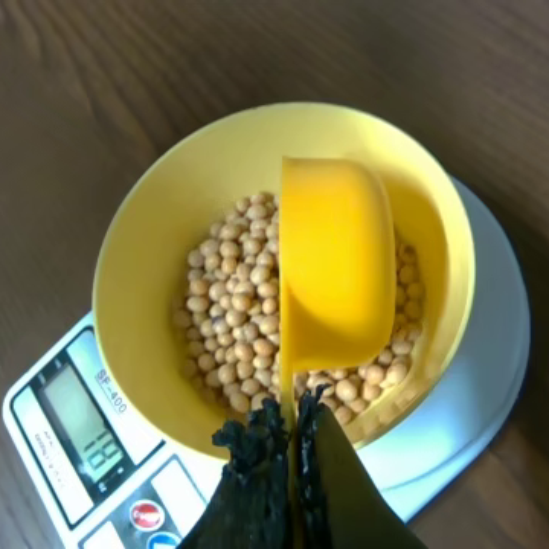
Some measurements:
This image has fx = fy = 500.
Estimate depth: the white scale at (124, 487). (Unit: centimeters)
About 20.1 cm.
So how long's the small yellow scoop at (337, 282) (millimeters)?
About 53 mm.
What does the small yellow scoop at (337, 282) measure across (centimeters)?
About 2.9 cm.
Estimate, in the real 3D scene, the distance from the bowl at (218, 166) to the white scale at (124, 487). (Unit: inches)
About 5.3 in.
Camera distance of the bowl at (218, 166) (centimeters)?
About 18.9 cm.
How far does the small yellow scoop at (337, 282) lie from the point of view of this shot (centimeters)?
About 11.8 cm.
